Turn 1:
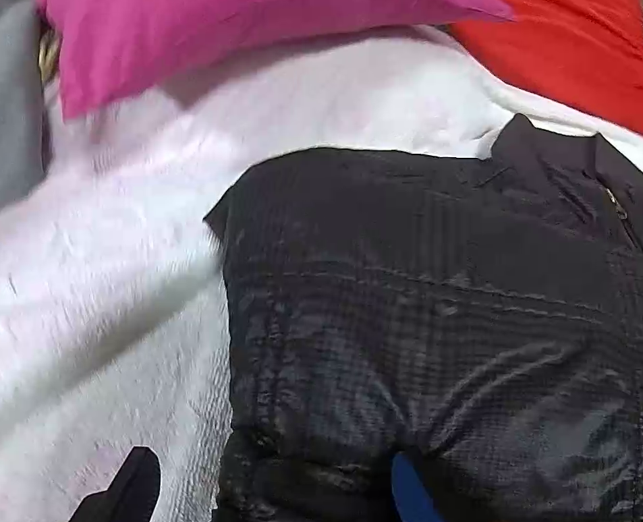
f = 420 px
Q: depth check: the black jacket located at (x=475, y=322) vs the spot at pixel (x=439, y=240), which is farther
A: spot at pixel (x=439, y=240)
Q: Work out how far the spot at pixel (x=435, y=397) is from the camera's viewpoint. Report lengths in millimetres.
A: 111
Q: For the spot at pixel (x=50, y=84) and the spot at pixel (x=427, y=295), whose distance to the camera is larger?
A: spot at pixel (x=50, y=84)
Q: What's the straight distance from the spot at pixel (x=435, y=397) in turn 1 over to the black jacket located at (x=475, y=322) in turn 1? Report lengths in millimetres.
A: 29
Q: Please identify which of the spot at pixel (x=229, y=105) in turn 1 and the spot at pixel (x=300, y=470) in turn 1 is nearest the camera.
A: spot at pixel (x=300, y=470) in turn 1
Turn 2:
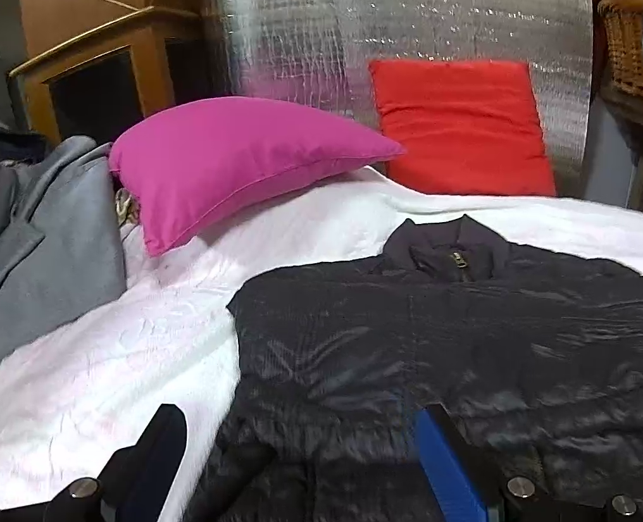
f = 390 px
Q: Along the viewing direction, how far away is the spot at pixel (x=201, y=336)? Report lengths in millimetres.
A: 392
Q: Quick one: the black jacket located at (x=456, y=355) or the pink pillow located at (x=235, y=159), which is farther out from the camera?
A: pink pillow
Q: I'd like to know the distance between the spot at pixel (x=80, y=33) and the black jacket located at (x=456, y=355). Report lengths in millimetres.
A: 991
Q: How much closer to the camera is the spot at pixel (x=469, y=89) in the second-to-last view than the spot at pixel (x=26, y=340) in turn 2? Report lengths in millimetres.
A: 58
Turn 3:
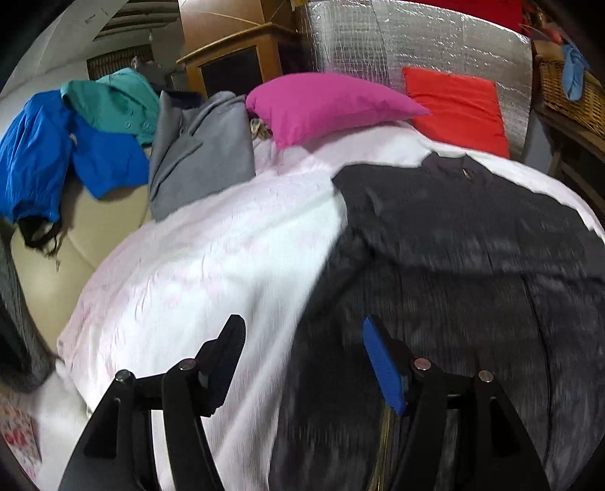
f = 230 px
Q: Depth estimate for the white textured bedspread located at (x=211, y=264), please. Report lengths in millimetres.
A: 298
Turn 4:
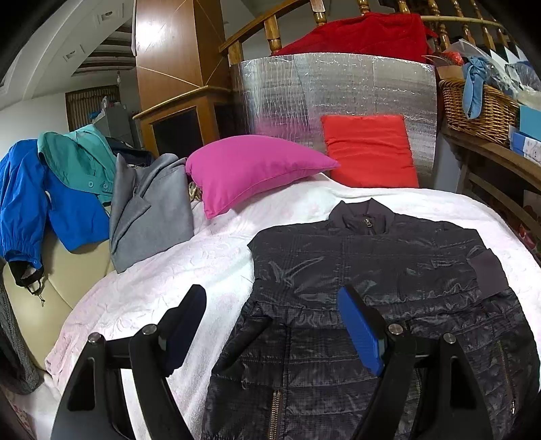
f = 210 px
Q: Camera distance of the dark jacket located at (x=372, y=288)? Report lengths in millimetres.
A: 260
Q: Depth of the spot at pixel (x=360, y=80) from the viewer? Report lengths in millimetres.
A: 700
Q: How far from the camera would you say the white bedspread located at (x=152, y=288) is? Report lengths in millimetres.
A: 390
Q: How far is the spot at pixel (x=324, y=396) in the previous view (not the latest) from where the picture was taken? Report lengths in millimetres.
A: 145
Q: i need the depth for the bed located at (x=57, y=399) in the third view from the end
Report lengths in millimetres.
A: 326
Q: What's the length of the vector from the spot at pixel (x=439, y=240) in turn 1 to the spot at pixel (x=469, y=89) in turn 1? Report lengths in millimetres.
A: 278
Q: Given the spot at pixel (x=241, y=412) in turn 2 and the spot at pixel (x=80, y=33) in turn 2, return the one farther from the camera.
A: spot at pixel (x=80, y=33) in turn 2
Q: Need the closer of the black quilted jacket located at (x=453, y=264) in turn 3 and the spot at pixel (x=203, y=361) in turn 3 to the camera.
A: spot at pixel (x=203, y=361) in turn 3
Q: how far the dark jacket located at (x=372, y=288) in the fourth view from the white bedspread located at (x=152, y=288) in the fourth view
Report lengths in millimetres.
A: 422
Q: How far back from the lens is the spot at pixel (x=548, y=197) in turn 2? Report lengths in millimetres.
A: 763
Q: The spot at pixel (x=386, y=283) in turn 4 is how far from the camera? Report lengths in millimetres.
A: 258
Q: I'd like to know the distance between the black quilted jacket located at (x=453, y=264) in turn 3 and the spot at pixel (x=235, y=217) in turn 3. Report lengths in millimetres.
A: 327
